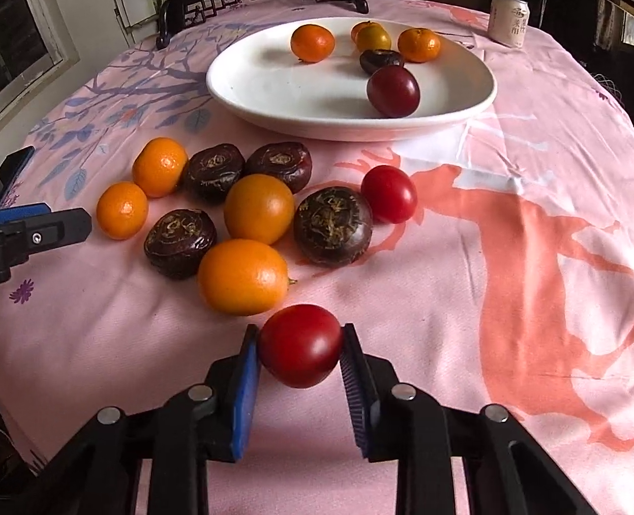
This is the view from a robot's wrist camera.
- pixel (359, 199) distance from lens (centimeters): 15
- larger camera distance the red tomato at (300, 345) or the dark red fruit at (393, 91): dark red fruit
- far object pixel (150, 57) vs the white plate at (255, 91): pixel (150, 57)
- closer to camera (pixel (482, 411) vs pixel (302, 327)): pixel (482, 411)
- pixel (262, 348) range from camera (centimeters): 11
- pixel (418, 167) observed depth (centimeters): 19
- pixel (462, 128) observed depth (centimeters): 21
